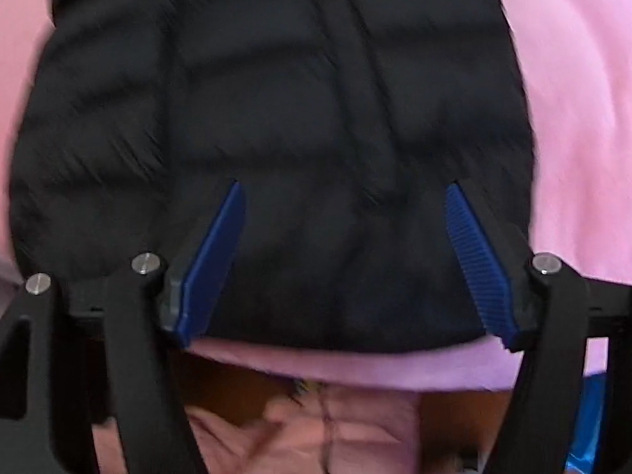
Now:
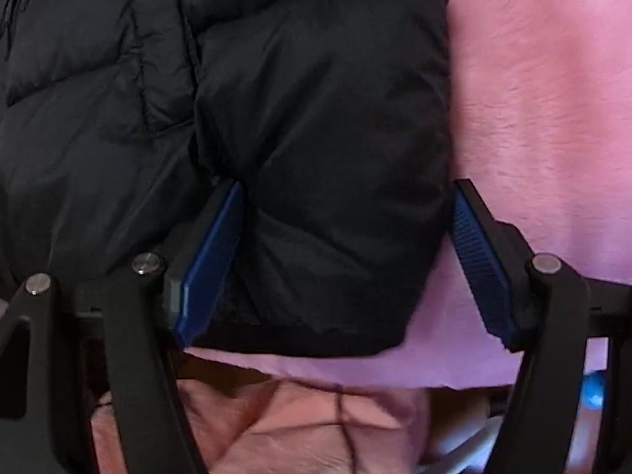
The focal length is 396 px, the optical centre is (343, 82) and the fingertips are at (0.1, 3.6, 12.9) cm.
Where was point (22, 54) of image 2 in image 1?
[211, 128]
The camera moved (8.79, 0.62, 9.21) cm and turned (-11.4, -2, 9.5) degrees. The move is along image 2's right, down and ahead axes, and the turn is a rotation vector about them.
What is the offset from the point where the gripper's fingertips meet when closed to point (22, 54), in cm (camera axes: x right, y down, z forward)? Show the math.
Same point in image 1: (211, 128)
Lens distortion: too large to triangulate
Depth by eye ≈ 15.5 cm
Right of the camera ≈ -16.7 cm
Down from the camera ≈ -1.5 cm
Offset = (right, down, depth) - fingertips = (-16.7, -1.5, 15.5) - (0.1, 3.6, 12.9) = (-16.8, -5.1, 2.6) cm
Between the fingers? no
